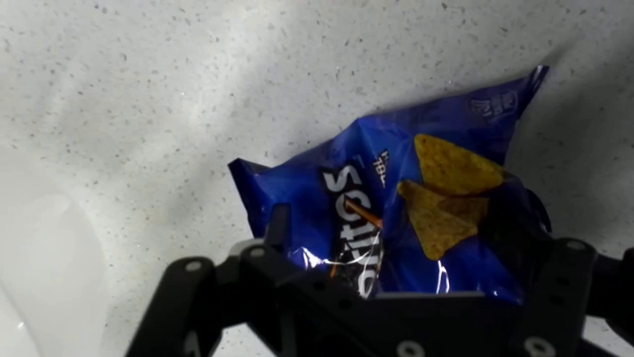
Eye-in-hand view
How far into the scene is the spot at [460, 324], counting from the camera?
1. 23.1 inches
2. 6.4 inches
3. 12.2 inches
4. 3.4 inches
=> 4
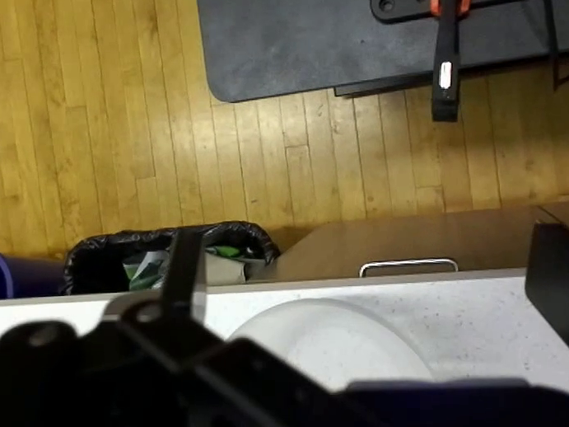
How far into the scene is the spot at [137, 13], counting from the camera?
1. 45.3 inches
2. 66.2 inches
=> 2
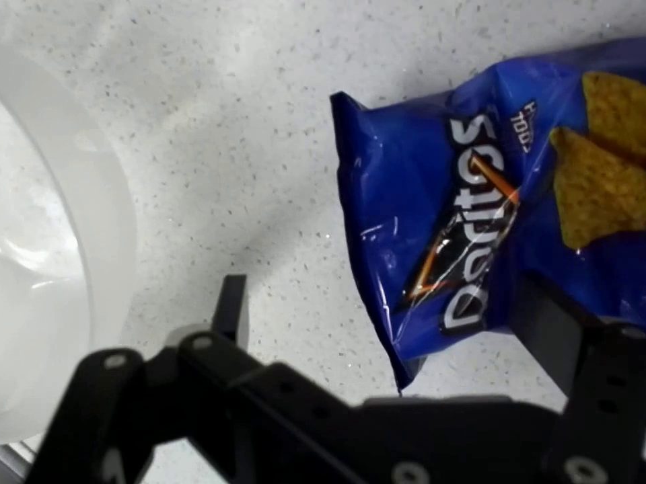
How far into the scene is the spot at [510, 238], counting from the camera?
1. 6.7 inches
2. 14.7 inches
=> 1
